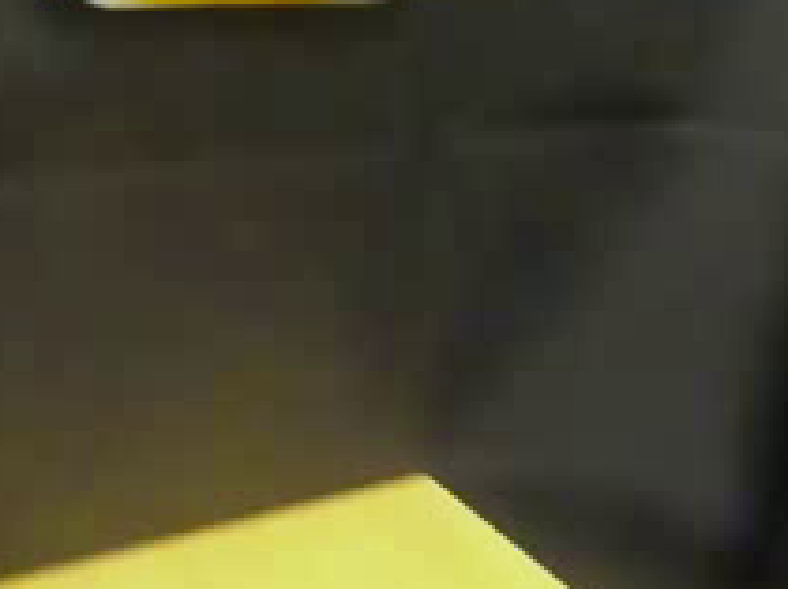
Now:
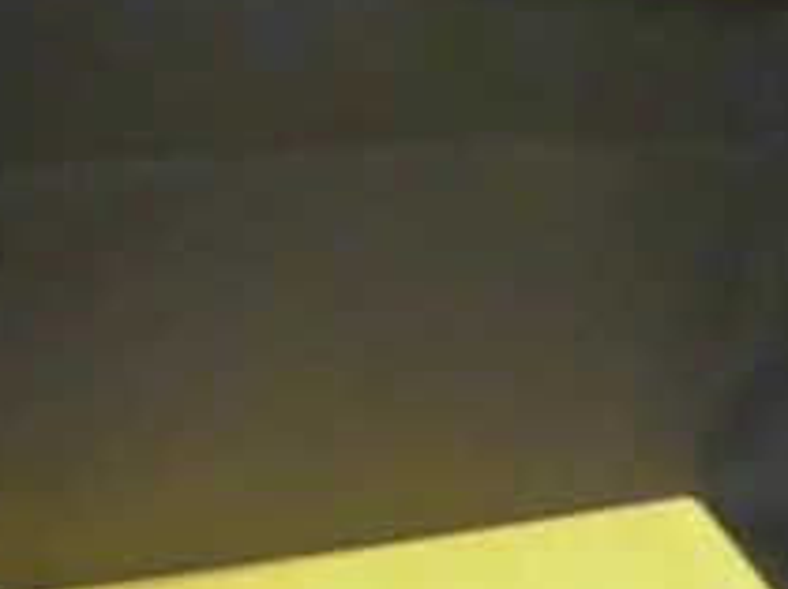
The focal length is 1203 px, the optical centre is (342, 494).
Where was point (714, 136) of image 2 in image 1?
[360, 141]
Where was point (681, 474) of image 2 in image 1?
[409, 455]
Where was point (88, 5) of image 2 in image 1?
out of view
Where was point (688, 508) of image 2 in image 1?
[424, 483]
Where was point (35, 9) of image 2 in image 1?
out of view
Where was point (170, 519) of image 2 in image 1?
out of view
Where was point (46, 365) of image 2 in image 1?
out of view
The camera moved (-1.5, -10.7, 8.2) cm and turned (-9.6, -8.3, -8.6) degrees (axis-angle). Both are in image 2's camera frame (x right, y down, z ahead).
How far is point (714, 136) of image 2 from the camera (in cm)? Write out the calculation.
Same point in image 1: (360, 141)
Lens distortion: too large to triangulate
Depth ≈ 36.4 cm
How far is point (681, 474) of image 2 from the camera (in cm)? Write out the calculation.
Same point in image 1: (409, 455)
Lens distortion: too large to triangulate
Depth ≈ 50.5 cm
